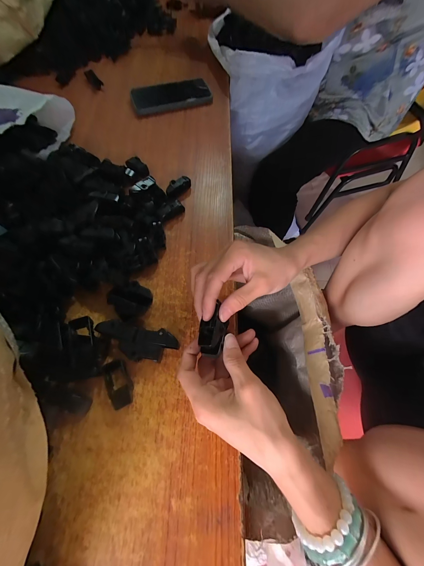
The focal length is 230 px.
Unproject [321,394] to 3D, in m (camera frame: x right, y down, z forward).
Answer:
(0.118, 0.120, 0.245)

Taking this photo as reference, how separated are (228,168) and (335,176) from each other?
2.030ft

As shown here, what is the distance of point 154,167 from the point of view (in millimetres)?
401

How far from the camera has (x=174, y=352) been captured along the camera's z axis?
27.5 centimetres

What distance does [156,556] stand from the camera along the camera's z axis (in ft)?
0.661

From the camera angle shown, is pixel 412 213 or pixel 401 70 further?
pixel 401 70

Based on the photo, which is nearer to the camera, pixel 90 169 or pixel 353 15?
pixel 90 169

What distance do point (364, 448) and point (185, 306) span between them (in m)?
0.239

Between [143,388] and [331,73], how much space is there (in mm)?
860

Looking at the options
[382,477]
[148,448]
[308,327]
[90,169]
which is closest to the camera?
[382,477]

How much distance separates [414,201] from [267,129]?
1.579ft

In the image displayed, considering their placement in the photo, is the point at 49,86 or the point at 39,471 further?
the point at 49,86

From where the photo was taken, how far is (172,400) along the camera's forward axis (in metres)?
0.254

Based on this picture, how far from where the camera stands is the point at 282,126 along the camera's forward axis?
21.83 inches

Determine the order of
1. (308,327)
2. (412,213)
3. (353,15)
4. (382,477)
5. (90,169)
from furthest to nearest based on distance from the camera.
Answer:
(353,15), (90,169), (308,327), (382,477), (412,213)

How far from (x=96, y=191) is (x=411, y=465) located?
0.453 meters

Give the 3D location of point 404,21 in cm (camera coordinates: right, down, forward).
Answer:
(43.5, -58.9, 51.3)

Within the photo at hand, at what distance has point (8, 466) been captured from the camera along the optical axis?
14.0cm

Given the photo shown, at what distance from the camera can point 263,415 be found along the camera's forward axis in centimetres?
17.7

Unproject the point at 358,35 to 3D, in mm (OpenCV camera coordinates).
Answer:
(344, -580, 533)

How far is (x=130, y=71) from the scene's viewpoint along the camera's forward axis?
54.5 cm

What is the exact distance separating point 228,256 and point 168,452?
0.209 metres

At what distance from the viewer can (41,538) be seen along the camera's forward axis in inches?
8.12
